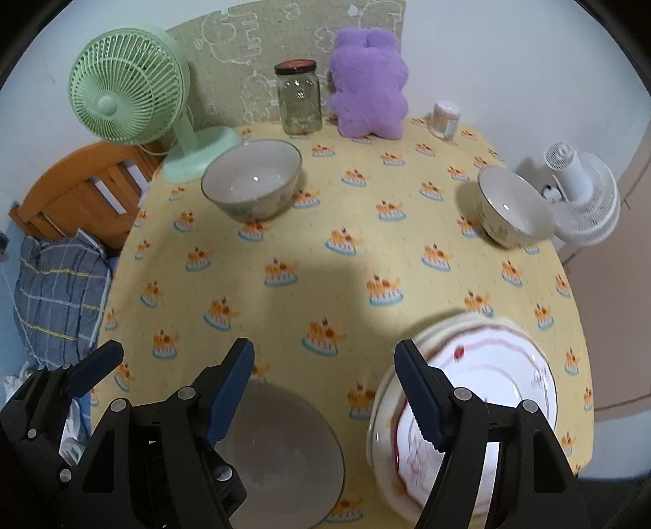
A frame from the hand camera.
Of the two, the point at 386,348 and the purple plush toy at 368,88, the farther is the purple plush toy at 368,88.
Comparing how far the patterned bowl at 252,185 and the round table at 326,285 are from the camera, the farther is the patterned bowl.
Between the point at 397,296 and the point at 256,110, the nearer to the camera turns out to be the point at 397,296.
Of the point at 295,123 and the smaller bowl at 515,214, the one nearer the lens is the smaller bowl at 515,214.
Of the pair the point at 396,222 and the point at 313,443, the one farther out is the point at 396,222.
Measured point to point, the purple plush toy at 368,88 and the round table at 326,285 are 32.8 cm apart.
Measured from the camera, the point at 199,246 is 30.5 cm away.
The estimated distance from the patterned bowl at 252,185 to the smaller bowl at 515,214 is 37.7 cm.
